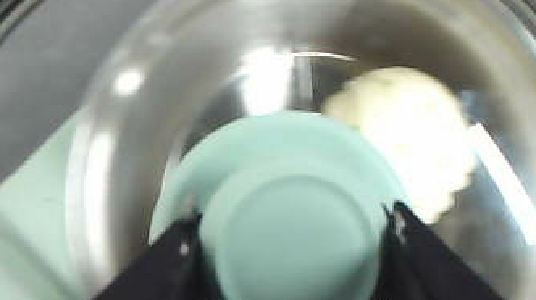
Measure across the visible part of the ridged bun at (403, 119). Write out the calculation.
Actual size ≈ 3.8 cm
Endpoints: (362, 74), (464, 186)
Size in pixels = √((464 - 362)² + (186 - 74)²) = 151 px
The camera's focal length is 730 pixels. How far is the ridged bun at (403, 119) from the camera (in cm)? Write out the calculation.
Depth = focal length · actual size / size in pixels = 730 · 3.8 / 151 = 18.4 cm
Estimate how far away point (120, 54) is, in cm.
18.5
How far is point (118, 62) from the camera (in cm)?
18.7
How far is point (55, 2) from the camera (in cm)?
16.4
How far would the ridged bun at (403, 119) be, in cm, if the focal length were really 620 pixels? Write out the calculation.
Depth = focal length · actual size / size in pixels = 620 · 3.8 / 151 = 15.6 cm
